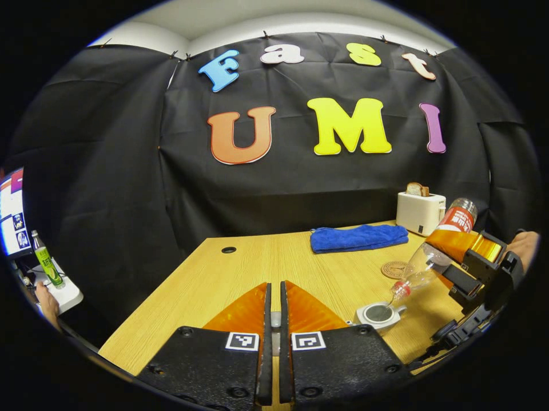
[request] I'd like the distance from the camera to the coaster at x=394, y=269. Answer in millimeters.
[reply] 372 millimeters
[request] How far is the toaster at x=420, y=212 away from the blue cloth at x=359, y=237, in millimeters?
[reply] 275 millimeters
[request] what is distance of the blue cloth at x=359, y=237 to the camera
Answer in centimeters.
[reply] 55.5 centimeters
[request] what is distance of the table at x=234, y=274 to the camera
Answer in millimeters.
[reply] 443 millimeters
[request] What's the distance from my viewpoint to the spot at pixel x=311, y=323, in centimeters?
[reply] 7.2 centimeters
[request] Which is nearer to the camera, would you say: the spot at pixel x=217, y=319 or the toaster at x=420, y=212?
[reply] the spot at pixel x=217, y=319
